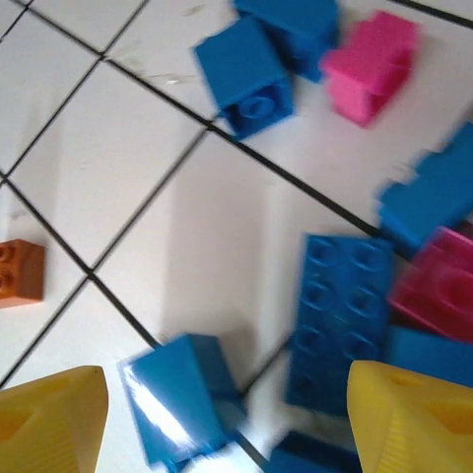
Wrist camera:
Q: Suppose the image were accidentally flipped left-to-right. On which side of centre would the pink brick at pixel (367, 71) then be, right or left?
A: Left.
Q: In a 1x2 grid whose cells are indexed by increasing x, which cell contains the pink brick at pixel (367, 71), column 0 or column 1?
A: Column 1.
